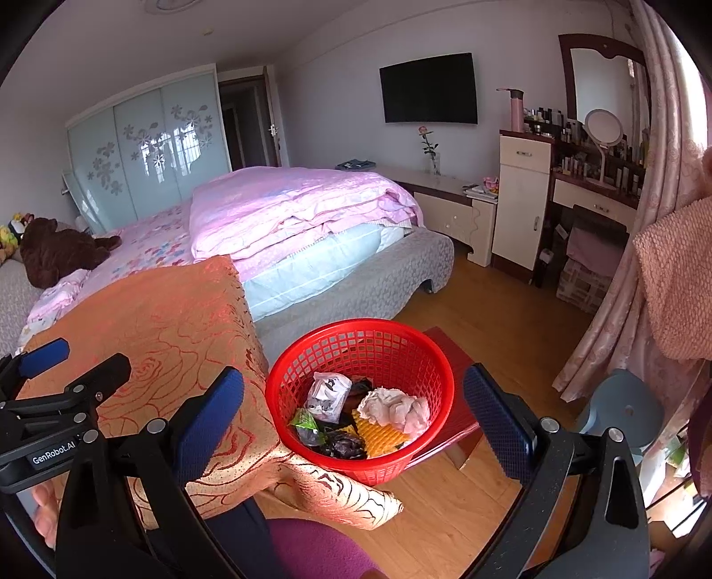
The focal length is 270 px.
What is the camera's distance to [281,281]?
871 millimetres

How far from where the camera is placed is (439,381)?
28.8 centimetres

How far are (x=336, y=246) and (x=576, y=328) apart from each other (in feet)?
3.76

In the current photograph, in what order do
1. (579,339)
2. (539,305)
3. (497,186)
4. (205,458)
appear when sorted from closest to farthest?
(205,458), (579,339), (539,305), (497,186)

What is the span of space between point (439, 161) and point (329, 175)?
3.261 feet

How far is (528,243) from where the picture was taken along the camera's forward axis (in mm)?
1198

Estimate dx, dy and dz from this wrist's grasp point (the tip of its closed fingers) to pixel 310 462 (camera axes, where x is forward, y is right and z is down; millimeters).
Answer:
(74, -38, 110)

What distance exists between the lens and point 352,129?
250.6 cm

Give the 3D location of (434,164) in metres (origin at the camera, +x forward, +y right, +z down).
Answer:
(1.731, 0.571, -0.915)

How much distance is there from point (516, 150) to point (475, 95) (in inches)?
25.90

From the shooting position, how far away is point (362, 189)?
3.211 feet

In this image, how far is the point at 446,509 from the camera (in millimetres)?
528

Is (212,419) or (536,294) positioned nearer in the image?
(212,419)

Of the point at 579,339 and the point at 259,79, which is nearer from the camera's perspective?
the point at 579,339

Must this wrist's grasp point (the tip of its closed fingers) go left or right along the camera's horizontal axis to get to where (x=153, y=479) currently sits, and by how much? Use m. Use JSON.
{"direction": "left", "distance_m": 0.050}

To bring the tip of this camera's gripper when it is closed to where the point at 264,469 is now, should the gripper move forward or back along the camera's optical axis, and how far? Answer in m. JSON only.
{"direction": "forward", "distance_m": 0.054}

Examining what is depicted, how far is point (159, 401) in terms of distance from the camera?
0.21m

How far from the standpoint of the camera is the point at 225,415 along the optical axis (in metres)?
0.09

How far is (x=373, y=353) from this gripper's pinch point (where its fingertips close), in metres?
0.26

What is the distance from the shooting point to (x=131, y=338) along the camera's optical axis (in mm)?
295

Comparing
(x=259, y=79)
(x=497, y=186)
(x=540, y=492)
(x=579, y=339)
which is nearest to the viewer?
(x=540, y=492)

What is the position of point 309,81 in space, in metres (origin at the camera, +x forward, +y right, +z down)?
(2.631, -0.544, -2.629)

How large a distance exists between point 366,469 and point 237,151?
4237mm

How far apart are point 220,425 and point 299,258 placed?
828 mm

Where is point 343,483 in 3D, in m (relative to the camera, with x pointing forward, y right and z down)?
(0.220, -0.010, 0.183)

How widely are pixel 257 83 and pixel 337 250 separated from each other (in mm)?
3941

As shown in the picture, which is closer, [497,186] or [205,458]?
[205,458]
